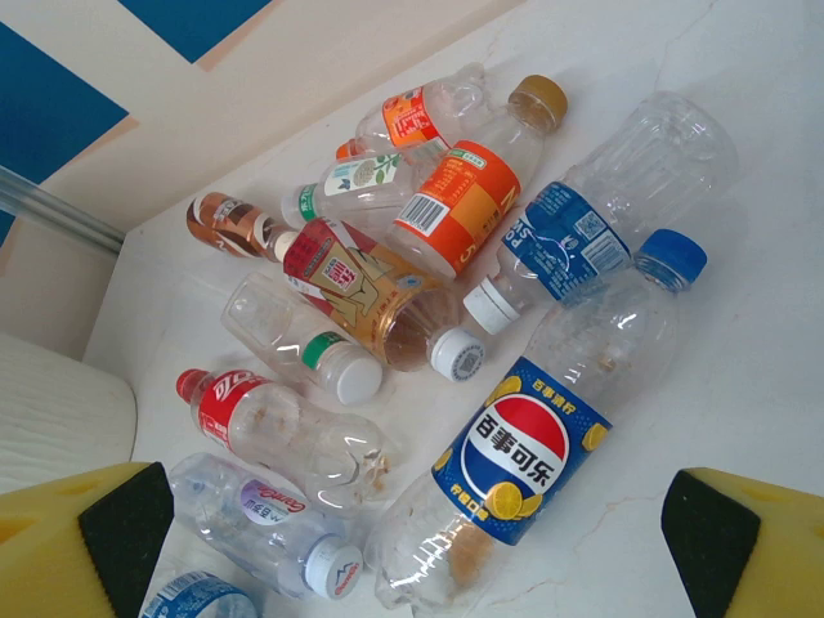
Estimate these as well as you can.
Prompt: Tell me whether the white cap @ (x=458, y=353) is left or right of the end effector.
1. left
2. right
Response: 2. right

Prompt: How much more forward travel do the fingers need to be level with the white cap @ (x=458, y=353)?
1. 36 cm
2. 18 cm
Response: 2. 18 cm

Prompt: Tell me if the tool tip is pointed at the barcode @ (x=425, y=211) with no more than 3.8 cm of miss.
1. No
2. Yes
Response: 2. Yes

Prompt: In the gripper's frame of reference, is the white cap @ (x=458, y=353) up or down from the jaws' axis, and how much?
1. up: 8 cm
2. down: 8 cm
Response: 2. down: 8 cm

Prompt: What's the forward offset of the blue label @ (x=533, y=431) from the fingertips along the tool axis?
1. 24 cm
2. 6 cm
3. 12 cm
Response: 3. 12 cm

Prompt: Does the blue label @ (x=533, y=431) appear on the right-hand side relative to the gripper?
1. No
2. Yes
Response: 2. Yes

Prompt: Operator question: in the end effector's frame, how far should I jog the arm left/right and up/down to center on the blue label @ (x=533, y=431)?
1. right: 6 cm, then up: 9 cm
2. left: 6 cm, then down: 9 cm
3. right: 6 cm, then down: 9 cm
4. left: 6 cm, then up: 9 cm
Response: 3. right: 6 cm, then down: 9 cm

